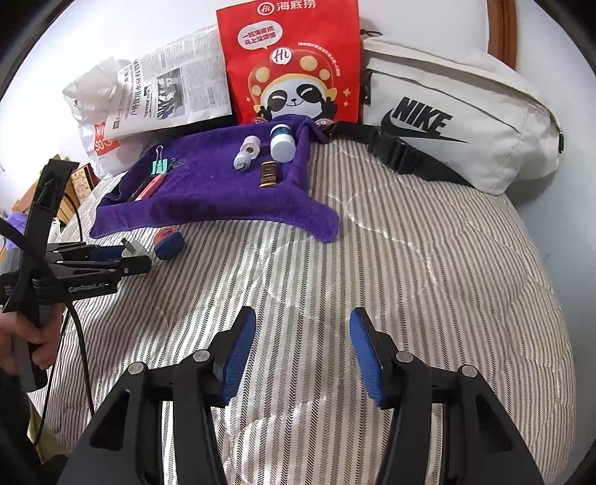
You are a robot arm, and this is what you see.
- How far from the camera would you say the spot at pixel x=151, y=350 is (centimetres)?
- Approximately 15.7 centimetres.
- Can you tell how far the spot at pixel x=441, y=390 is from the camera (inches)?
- The depth is 2.4 inches.
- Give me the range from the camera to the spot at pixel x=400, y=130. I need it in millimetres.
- It's about 294 millimetres away.
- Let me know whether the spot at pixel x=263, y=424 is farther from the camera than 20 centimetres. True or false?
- False.
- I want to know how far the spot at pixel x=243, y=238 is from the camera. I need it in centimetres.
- Somewhere near 22.8 centimetres.
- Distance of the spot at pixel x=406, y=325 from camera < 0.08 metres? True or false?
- False.
